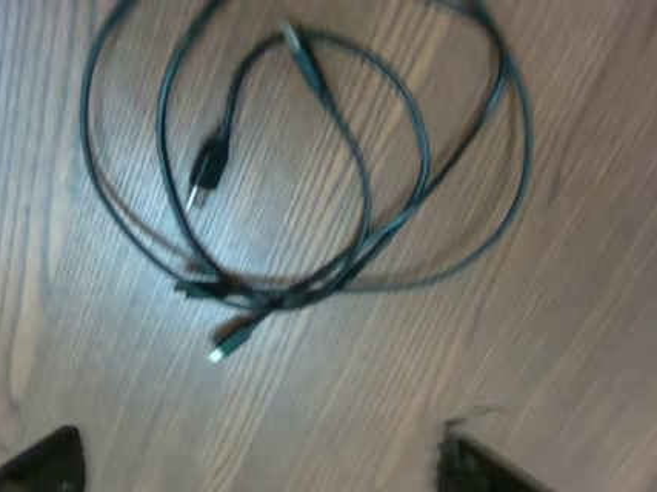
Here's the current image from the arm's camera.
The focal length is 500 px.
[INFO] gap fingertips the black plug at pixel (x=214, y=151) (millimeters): 217
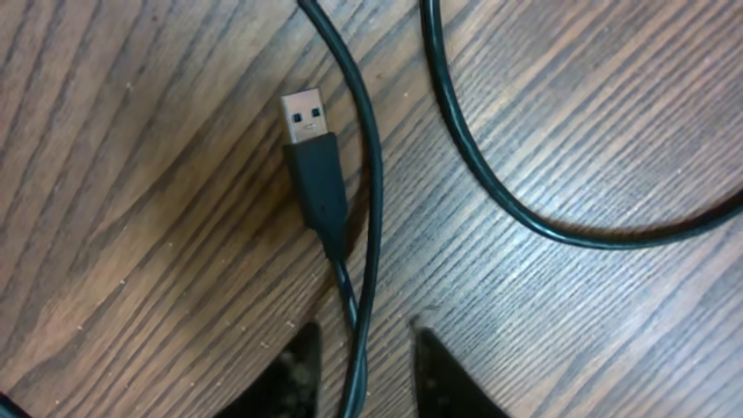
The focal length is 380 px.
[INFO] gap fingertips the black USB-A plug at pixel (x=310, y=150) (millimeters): 53
